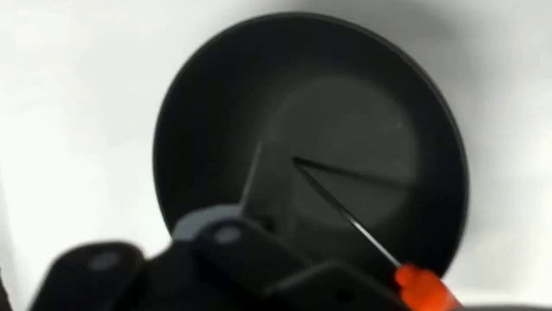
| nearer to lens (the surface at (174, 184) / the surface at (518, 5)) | the surface at (518, 5) |
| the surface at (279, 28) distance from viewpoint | 14 inches |
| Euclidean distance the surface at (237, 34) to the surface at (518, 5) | 6 inches |
